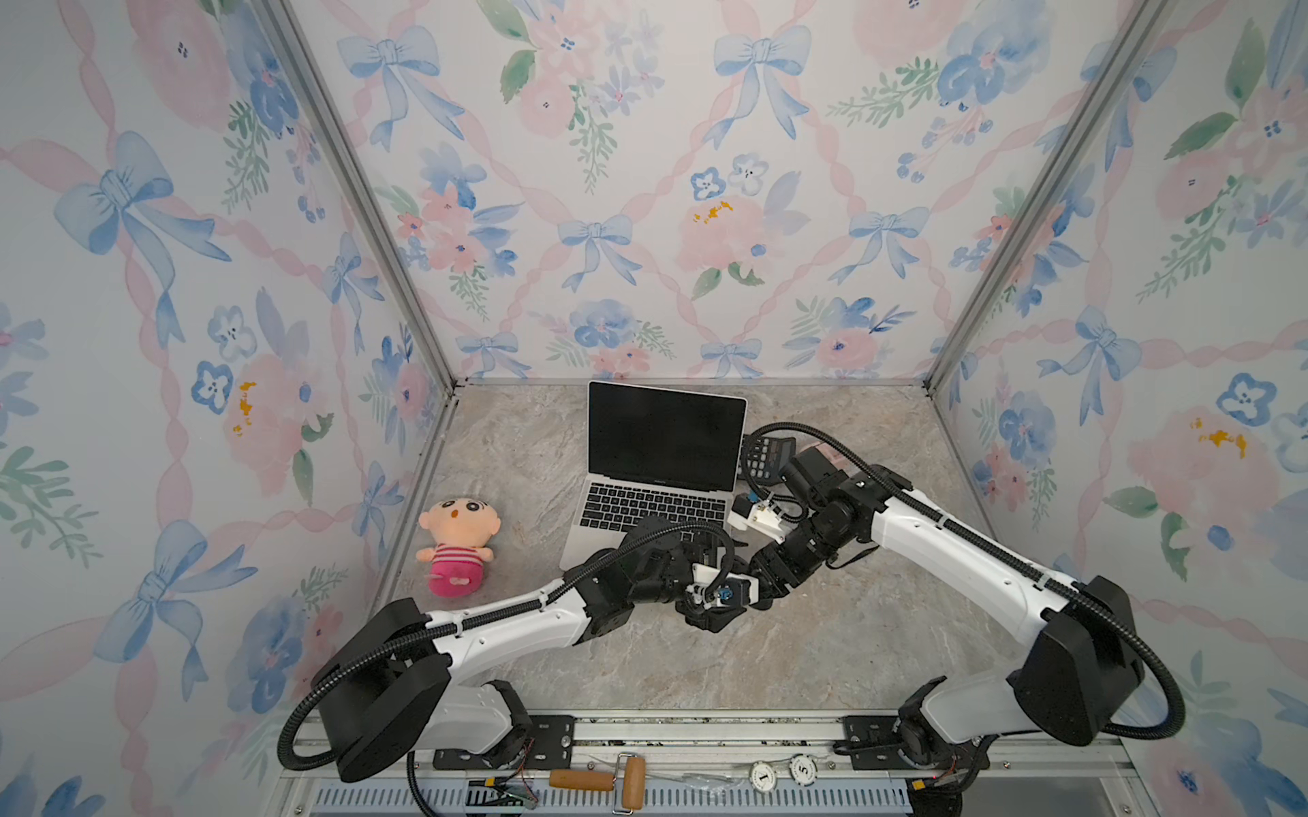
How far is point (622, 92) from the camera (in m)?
0.803
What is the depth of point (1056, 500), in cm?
89.0
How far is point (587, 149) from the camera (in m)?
0.865
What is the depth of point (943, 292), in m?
1.069
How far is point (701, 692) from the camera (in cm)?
80.3
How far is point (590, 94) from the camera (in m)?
0.805
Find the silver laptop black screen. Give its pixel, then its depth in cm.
(682, 474), 103.7 cm
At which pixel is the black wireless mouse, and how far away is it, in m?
(712, 619), 0.696 m
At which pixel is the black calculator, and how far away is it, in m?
(767, 455), 1.061 m
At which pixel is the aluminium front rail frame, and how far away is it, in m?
(712, 762), 0.744 m
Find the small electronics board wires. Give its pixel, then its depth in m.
(512, 787), 0.729 m
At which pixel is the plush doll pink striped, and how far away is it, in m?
(462, 530), 0.898 m
